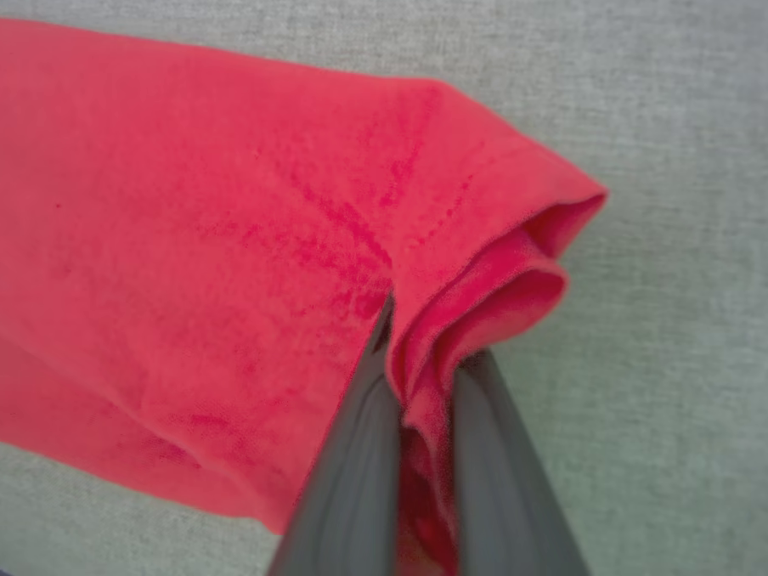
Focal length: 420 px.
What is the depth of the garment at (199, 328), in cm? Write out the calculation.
Actual span: about 13.8 cm
Edges: (166, 498), (253, 57)
Span in pixels = sqrt((253 - 166)^2 + (498 - 57)^2) = 449 px
Distance = focal length * actual span / span in pixels = 420 * 13.8 / 449 = 12.9 cm
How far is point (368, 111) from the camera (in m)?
0.110
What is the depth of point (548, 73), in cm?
10.7
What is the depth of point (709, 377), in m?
0.099
